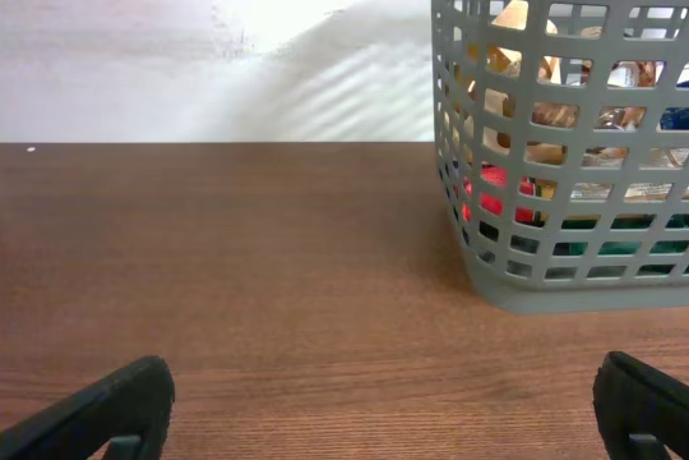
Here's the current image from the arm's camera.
What's the approach distance from the fingertips to the basket at 619,104? (in cm) Just the number.
Answer:
14
Alignment to the basket at 619,104, two components please: lateral and vertical. (in cm) Just the number. Count right and up as positive.
Answer:
(+11, +4)
